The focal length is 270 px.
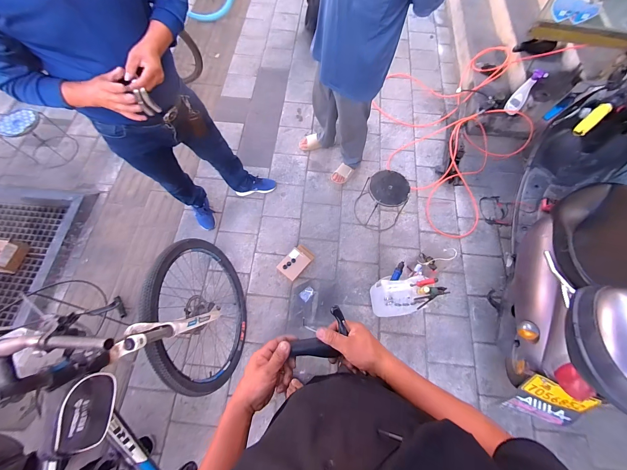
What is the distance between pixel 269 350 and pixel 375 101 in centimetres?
206.3

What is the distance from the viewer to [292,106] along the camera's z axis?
6.895 feet

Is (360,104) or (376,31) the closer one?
(376,31)

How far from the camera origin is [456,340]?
4.800ft

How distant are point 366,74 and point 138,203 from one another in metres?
1.519

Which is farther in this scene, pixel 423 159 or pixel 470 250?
pixel 423 159

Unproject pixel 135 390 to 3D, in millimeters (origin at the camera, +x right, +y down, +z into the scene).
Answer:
(-864, 753, 1330)

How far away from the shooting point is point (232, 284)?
4.722 ft

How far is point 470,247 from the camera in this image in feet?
5.454

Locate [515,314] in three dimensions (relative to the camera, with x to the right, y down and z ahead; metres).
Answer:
(0.878, 0.348, 1.194)

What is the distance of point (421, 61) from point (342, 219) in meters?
1.615

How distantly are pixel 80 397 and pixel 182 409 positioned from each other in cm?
80.7

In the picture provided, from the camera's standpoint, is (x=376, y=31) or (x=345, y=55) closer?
(x=376, y=31)

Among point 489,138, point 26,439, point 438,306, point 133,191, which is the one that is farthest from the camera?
point 489,138

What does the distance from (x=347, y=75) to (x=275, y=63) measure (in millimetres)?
1376

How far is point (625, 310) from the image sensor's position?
2.279 ft

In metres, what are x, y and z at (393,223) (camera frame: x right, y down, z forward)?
(0.500, -0.070, 1.716)

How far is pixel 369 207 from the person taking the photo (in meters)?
1.770

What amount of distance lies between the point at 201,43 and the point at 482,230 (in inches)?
101.00

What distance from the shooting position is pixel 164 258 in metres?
1.006

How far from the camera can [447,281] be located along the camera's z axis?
1559 millimetres

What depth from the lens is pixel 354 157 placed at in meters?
1.707

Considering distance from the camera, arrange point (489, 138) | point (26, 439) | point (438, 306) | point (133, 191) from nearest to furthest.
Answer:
point (26, 439) < point (438, 306) < point (133, 191) < point (489, 138)
